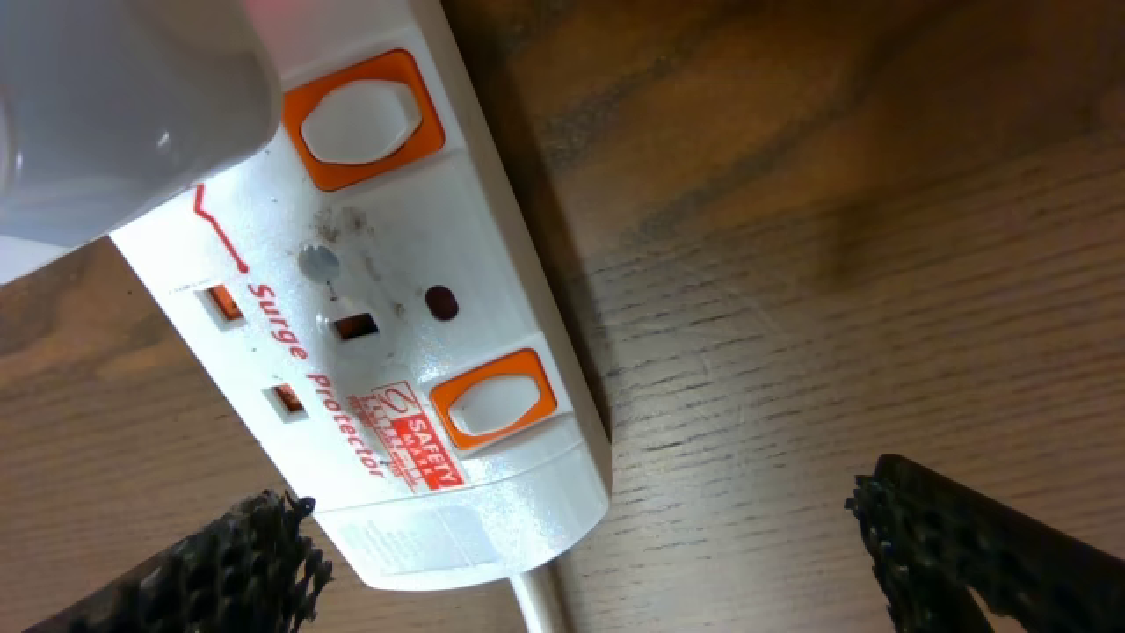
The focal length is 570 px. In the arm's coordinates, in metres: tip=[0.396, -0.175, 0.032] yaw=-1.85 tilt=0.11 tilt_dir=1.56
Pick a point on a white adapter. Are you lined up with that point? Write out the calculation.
White adapter: at (338, 269)
Spot straight below the gripper: (568, 437)
Gap right in the picture ≈ -0.039 m
Gap up in the picture ≈ 0.037 m
Picture right, in the arm's axes = (cos(yaw), sin(yaw)) = (cos(-1.85), sin(-1.85)) = (-0.276, -0.961)
Picture up, in the arm's axes = (-sin(yaw), cos(yaw)) = (0.961, -0.276)
Move = gap right * picture right + gap up * picture up = -0.039 * (-0.276, -0.961) + 0.037 * (0.961, -0.276) = (0.046, 0.027) m
New position = tip + move = (0.396, -0.175) + (0.046, 0.027) = (0.442, -0.148) m
Length of the move = sqrt(0.046^2 + 0.027^2) = 0.053 m
Lined up (within 0.02 m)? 0.053 >= 0.02, so no
